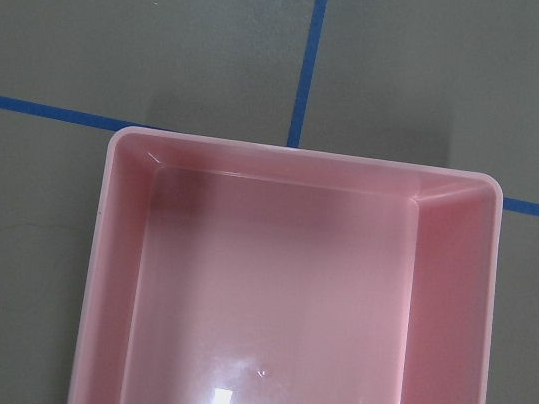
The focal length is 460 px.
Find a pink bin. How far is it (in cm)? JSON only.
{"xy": [277, 285], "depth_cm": 37.4}
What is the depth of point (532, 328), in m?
0.381
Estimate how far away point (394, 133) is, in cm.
39.0
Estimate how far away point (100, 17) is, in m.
0.392
